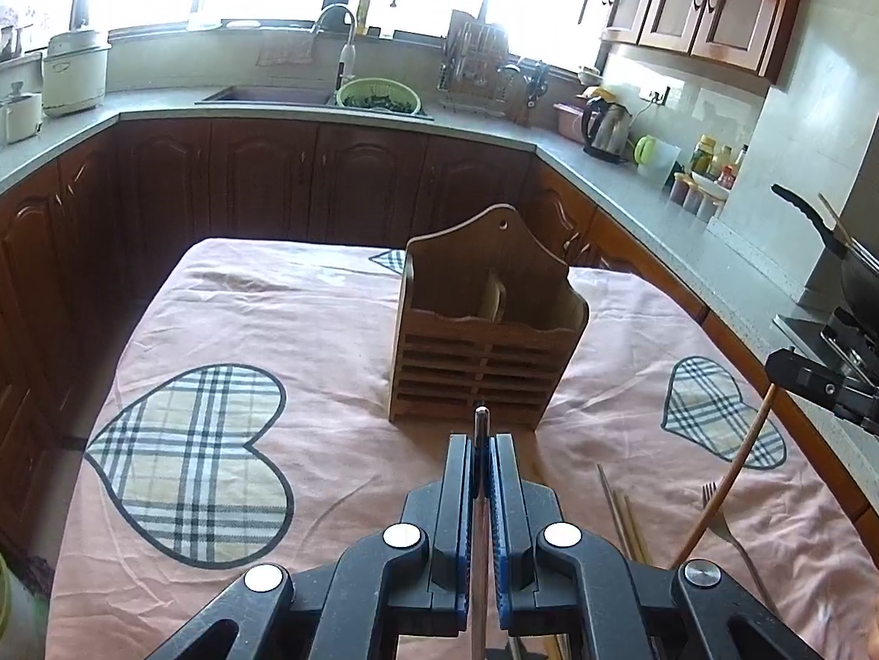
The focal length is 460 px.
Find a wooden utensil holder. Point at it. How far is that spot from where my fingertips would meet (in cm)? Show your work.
Where the fingertips would meet: pixel (472, 456), depth ≈ 13.1 cm
Wooden utensil holder: pixel (488, 323), depth ≈ 37.2 cm
Ahead = object depth - fingertip depth = 37.2 - 13.1 = 24.1 cm
Right of the fingertips ≈ 1.3 cm
Down from the fingertips ≈ -4.5 cm
Total distance = √(ahead² + right² + down²) = √(24.1² + 1.3² + (-4.5)²) = 24.6 cm
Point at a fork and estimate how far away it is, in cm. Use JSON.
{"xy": [723, 529], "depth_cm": 39.9}
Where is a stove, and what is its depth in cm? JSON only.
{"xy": [850, 350], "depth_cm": 69.7}
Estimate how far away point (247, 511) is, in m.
0.306
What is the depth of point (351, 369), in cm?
46.3
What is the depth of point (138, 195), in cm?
122.4
